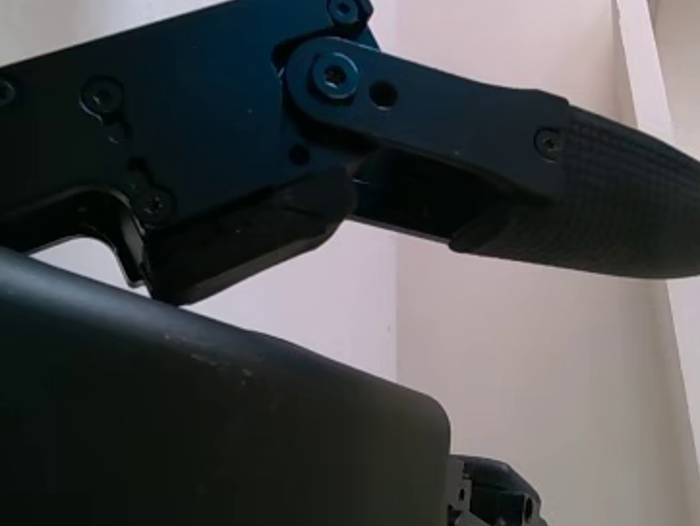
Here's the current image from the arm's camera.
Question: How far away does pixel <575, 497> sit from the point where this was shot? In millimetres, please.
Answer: 729 mm

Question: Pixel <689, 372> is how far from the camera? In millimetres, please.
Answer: 633 mm

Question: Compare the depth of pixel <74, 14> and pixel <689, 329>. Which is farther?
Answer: pixel <689, 329>

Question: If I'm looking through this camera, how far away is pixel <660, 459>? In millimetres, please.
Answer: 721 mm

